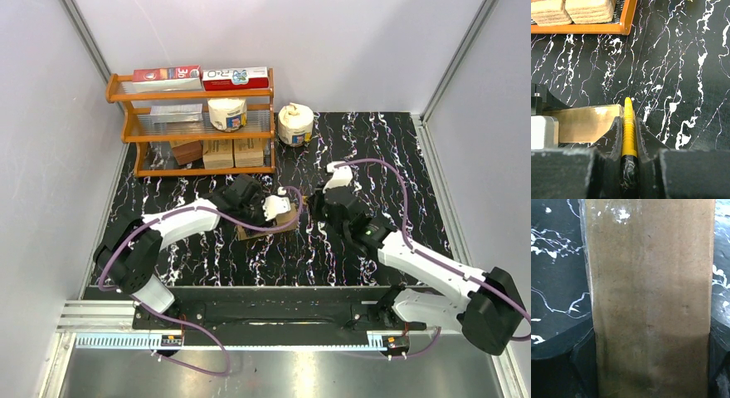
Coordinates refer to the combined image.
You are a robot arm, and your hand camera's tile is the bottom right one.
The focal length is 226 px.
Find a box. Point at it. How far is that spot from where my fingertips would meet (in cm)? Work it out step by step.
Where the fingertips would meet: at (653, 310), depth ~ 14.9 cm
Box: at (650, 267), depth ~ 8.9 cm
Ahead = object depth - fingertip depth = 8.9 - 14.9 = -6.0 cm
Right of the fingertips ~ -0.1 cm
Down from the fingertips ~ -2.5 cm
Total distance = sqrt(ahead**2 + right**2 + down**2) = sqrt((-6.0)**2 + (-0.1)**2 + (-2.5)**2) = 6.5 cm
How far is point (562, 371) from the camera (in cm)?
7.7
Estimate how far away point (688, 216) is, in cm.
8.4
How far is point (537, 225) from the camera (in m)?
0.192
